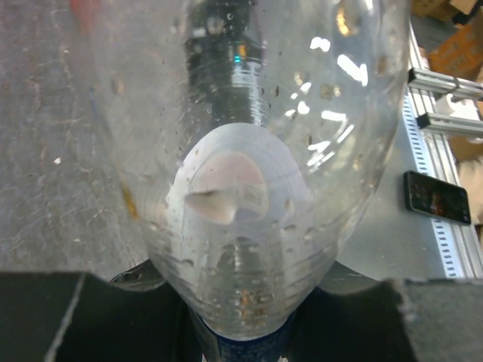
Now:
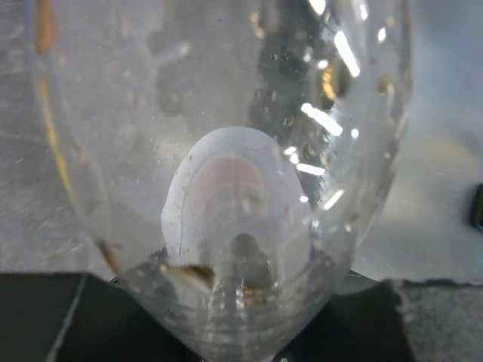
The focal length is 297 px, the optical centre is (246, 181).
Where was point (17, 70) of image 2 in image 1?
out of view
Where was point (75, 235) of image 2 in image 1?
hidden
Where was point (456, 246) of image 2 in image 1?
[401, 233]
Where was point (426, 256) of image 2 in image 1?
[377, 249]
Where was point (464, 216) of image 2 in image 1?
[400, 204]
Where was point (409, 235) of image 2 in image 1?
[357, 235]
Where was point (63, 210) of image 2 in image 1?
hidden
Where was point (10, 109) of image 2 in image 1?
out of view
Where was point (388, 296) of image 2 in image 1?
on the gripper
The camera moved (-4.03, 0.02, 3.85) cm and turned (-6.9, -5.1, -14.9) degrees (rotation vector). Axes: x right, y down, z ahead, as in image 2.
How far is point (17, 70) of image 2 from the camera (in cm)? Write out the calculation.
In image 1: out of view, so can't triangulate
Depth by eye ≈ 28.6 cm
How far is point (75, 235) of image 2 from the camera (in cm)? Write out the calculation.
In image 1: hidden, so can't triangulate
Depth by eye ≈ 29.1 cm
